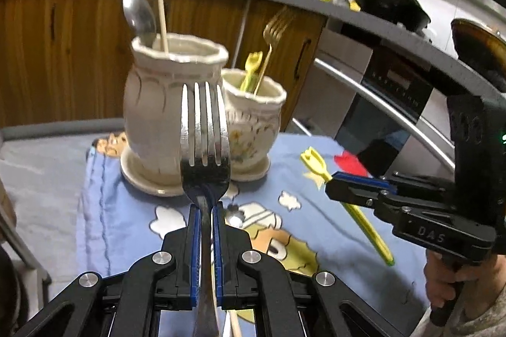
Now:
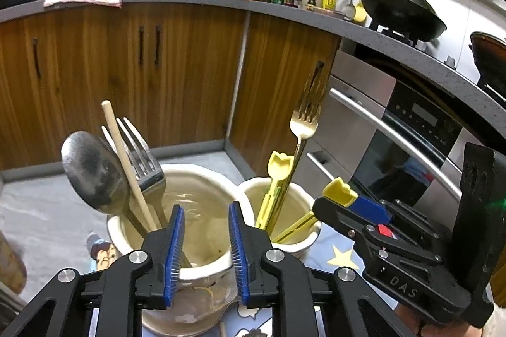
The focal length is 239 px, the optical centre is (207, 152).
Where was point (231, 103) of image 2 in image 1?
hidden
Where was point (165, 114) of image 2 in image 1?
hidden
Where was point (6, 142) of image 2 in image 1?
[13, 99]
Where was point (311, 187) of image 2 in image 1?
hidden
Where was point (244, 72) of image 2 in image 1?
[241, 52]
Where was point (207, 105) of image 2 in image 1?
hidden
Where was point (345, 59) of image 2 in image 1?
[330, 35]
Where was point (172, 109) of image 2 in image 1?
hidden
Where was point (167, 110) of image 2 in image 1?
hidden
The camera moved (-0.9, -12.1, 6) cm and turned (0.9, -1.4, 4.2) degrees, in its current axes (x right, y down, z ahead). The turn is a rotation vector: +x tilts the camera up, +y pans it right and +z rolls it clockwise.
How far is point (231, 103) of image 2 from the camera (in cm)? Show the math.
In image 1: hidden, so can't triangulate
Depth by eye ≈ 111.8 cm
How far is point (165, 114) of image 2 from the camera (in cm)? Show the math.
In image 1: hidden, so can't triangulate
Depth by eye ≈ 102.0 cm
